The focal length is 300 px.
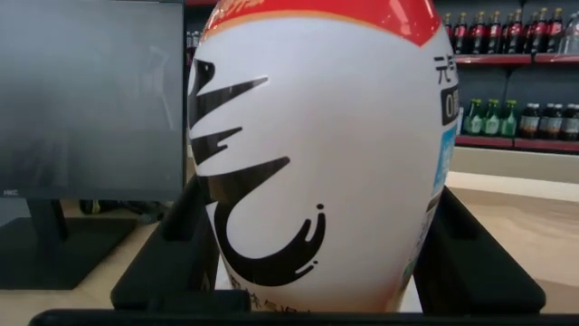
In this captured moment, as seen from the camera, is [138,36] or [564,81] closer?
[138,36]

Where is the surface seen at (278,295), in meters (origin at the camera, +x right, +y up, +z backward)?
(-0.003, -0.035, -0.076)

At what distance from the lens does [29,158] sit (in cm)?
40.4

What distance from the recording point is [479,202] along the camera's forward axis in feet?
1.30

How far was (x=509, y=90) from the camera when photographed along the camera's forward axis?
1.41 meters

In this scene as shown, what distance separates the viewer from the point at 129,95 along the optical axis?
385 mm

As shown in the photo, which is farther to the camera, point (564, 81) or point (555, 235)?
point (564, 81)

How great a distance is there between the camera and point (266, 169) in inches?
2.54

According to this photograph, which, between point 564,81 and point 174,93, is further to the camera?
point 564,81

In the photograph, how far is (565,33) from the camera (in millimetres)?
1217

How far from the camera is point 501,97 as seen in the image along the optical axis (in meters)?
1.42

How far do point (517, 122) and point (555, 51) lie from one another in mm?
318

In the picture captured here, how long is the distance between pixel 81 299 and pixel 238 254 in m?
0.39

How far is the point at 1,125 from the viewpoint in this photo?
0.40 metres

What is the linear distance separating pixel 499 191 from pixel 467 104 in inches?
51.03

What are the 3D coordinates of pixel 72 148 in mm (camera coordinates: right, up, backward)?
(-294, 17, -397)

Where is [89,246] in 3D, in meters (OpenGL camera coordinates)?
(-0.296, -0.126, -0.432)

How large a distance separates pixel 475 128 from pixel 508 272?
1.62 m

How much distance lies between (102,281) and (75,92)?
252 mm

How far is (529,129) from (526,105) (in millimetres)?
124

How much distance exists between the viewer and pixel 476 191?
396 millimetres
